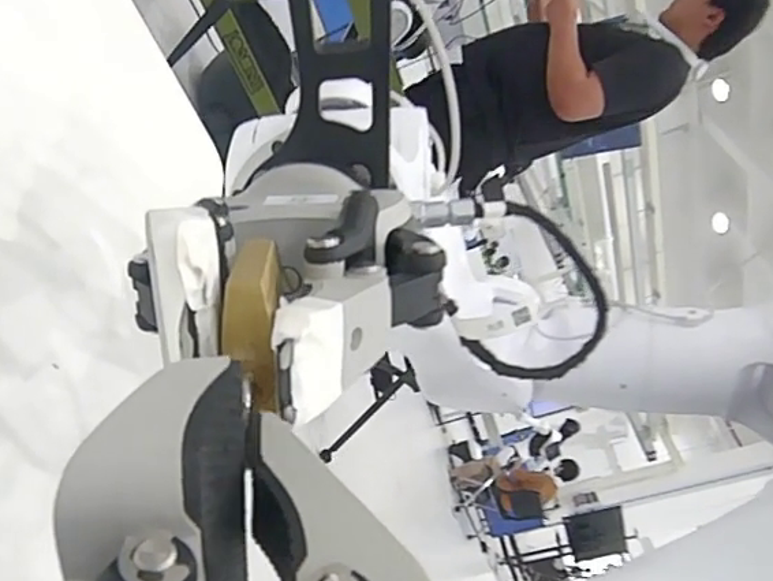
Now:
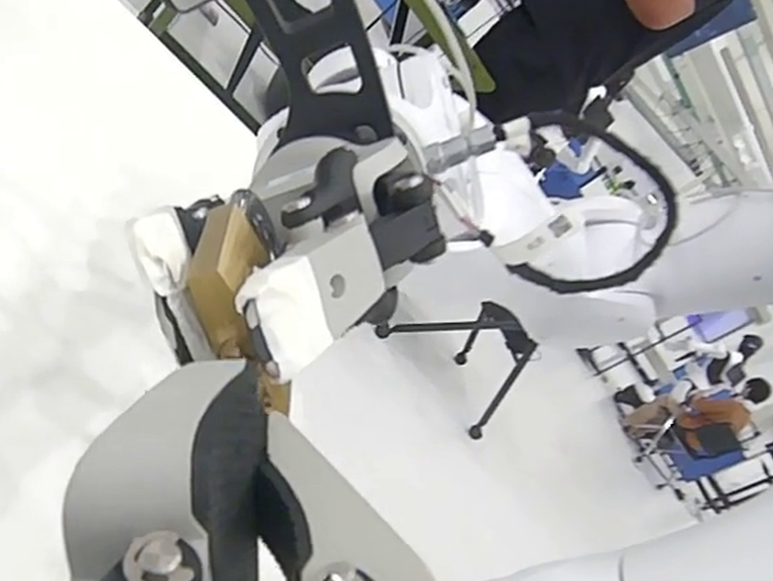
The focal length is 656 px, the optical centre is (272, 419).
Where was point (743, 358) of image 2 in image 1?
[561, 439]
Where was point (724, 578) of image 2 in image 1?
out of view
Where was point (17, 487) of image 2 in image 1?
out of view
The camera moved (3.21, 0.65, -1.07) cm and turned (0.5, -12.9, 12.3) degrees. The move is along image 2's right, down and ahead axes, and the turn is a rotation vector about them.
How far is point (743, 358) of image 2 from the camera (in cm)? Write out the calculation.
Same point in image 1: (561, 439)
Lens distortion: too large to triangulate
Depth by eye ≈ 470.3 cm
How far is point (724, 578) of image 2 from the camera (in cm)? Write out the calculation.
Same point in image 1: out of view, so can't triangulate
Depth by eye ≈ 35.6 cm
